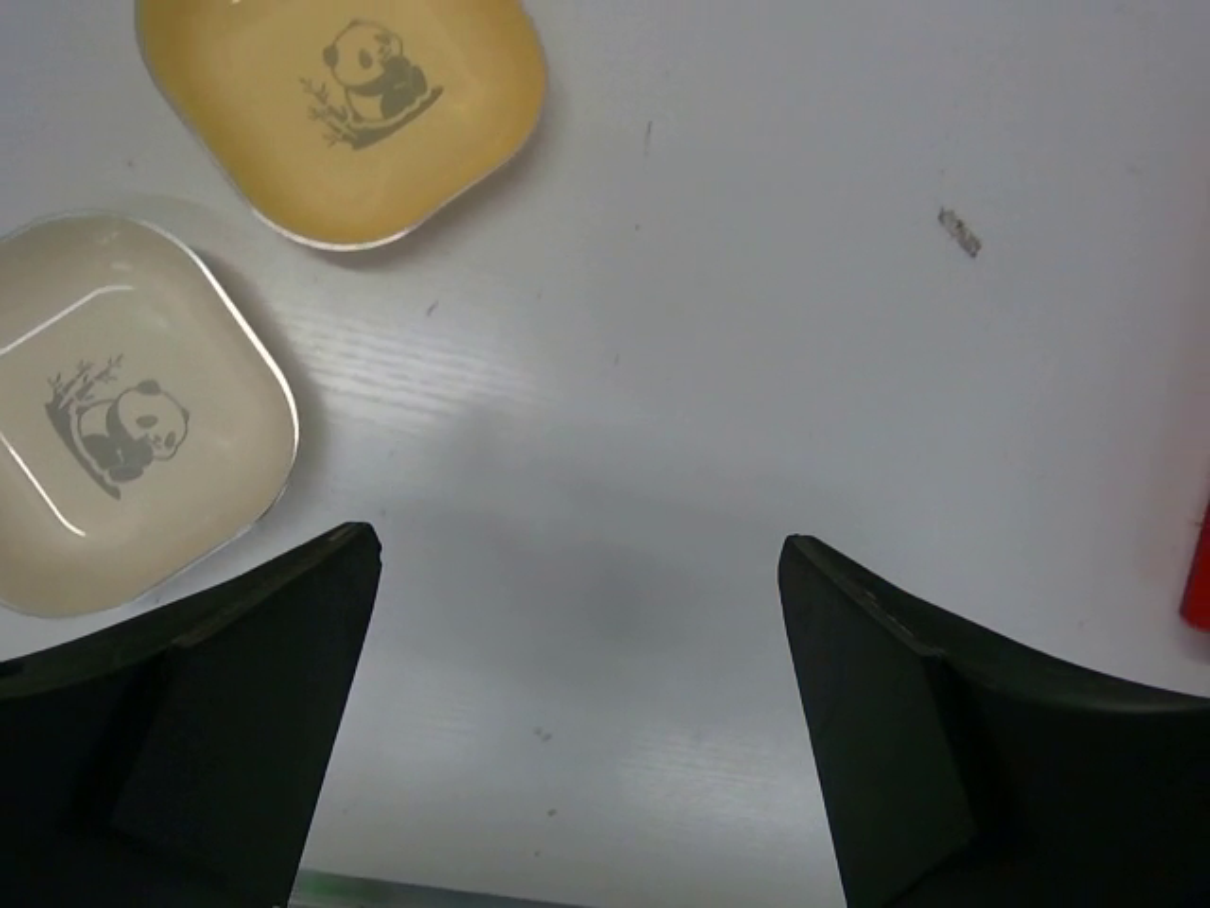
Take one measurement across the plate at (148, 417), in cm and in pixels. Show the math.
Physical span ≈ 14.9 cm
Edge pixels: (149, 226), (149, 589)
Span in the image = 589 - 226 = 363 px
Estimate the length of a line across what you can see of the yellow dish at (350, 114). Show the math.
Physical span ≈ 14.0 cm
Edge pixels: (190, 124), (534, 124)
Span in the image = 534 - 190 = 344 px
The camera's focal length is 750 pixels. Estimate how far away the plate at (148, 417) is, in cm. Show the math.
Depth = focal length · physical span / span in the image = 750 · 14.9 / 363 = 30.8 cm
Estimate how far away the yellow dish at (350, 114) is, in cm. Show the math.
Depth = focal length · physical span / span in the image = 750 · 14.0 / 344 = 30.5 cm
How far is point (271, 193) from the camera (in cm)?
31.7
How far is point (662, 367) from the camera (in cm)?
36.5
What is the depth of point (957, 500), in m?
0.397
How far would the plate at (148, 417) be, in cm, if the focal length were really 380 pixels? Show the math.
Depth = focal length · physical span / span in the image = 380 · 14.9 / 363 = 15.6 cm
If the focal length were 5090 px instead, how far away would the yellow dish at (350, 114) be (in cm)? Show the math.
Depth = focal length · physical span / span in the image = 5090 · 14.0 / 344 = 207.2 cm
